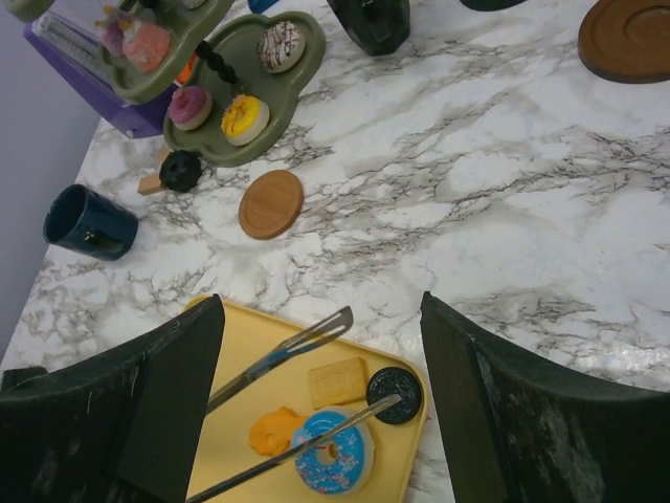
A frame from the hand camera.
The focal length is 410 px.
Prompt: teleop here, will the doughnut near [283, 44] fit between the pads at 4 in open?
A: No
B: Yes
Response: B: Yes

Prompt: Estimate the distance between the camera and the doughnut near [283, 44].
A: 205.1 in
B: 45.5 in
C: 96.6 in
D: 21.4 in
Response: D: 21.4 in

Prompt: Estimate how far from the lens the yellow plastic tray is.
A: 10.2 in
B: 17.3 in
Response: B: 17.3 in

